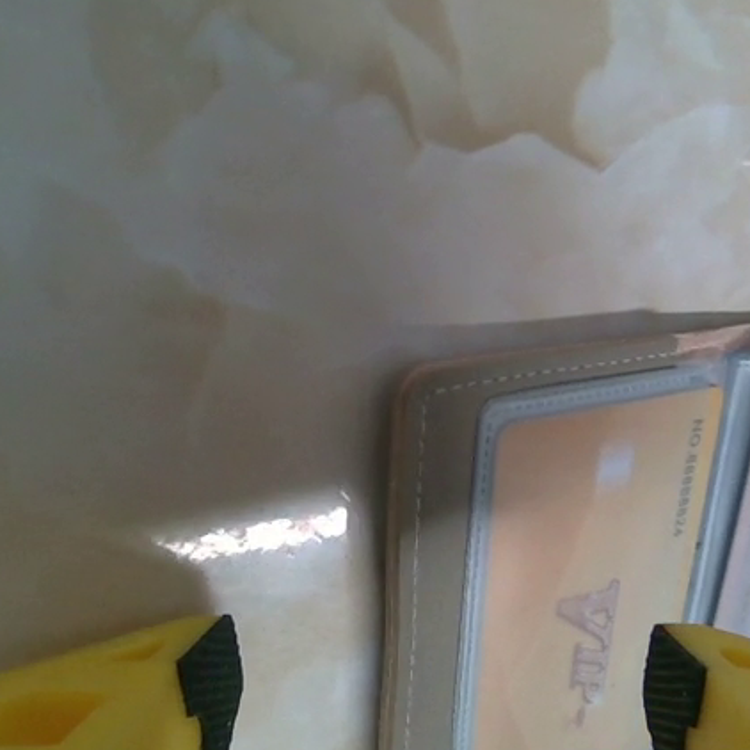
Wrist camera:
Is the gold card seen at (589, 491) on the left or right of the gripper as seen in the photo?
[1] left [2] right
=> 2
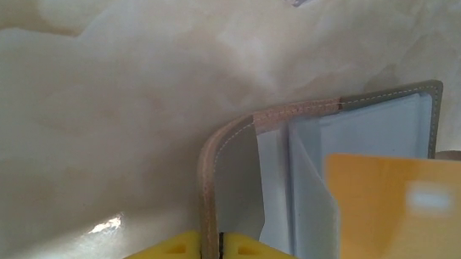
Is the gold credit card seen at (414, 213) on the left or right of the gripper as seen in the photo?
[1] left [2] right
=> 2
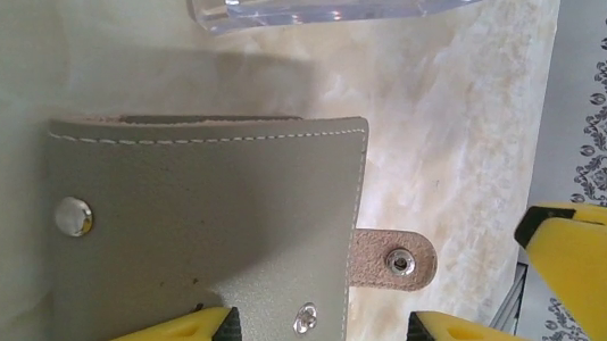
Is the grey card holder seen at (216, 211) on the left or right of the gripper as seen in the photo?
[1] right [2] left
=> 2
